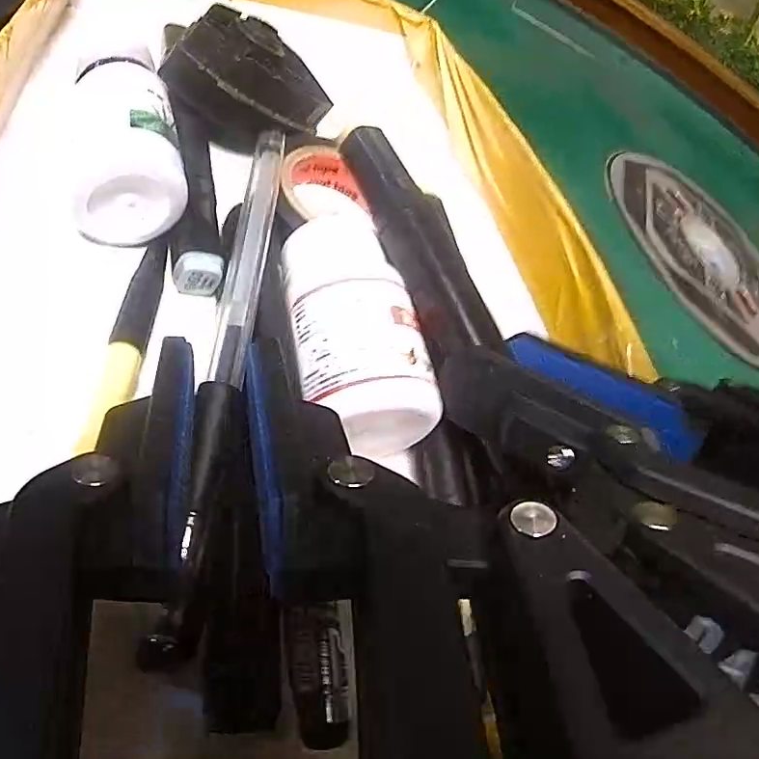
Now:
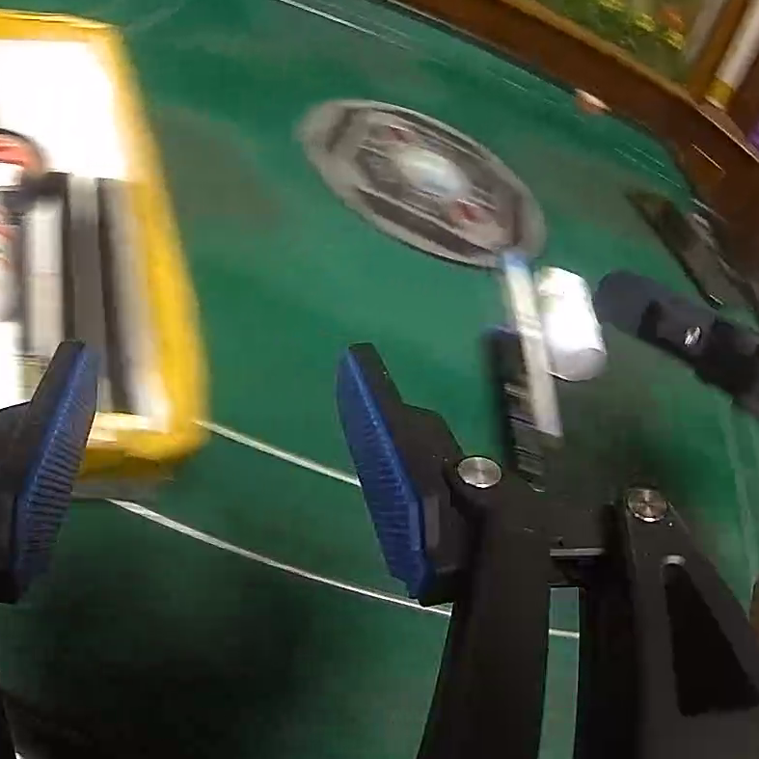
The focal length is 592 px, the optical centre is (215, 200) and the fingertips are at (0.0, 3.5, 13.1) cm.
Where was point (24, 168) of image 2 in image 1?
[364, 203]
